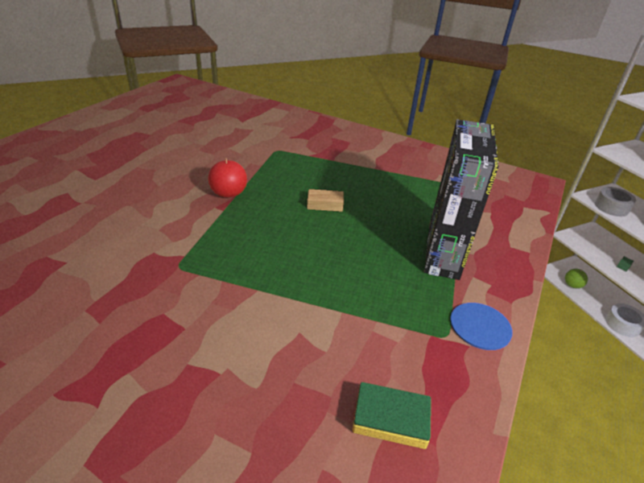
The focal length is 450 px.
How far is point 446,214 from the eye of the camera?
2.246 ft

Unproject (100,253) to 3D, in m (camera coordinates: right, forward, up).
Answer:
(-0.367, 0.752, -0.019)

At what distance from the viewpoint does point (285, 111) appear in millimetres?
1259

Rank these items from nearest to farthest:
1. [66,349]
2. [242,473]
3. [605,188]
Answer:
[242,473], [66,349], [605,188]

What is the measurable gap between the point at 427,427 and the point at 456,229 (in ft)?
0.99

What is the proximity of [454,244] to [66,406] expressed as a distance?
571mm

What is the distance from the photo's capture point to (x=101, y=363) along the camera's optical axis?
0.59 m

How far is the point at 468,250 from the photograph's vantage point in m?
0.71

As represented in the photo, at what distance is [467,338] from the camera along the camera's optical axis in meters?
0.65

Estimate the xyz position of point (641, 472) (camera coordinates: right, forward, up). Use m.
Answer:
(0.802, 1.139, -0.580)

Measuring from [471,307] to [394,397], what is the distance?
0.748 ft

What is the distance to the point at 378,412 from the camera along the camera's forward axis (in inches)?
20.80

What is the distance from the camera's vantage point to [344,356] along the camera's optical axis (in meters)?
0.62

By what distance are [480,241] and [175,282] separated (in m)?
0.54

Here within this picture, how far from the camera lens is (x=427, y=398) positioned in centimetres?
54.7

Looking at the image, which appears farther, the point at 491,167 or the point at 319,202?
the point at 319,202

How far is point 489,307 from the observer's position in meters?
0.70

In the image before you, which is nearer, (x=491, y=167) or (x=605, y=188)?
(x=491, y=167)

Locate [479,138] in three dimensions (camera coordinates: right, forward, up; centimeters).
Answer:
(23.8, 68.8, 15.6)

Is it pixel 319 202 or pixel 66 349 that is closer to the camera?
pixel 66 349

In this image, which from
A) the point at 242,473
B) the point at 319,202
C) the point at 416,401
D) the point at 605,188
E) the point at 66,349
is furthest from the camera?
the point at 605,188

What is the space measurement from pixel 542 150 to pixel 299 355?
2.42 metres

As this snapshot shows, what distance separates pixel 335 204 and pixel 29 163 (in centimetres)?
65.7
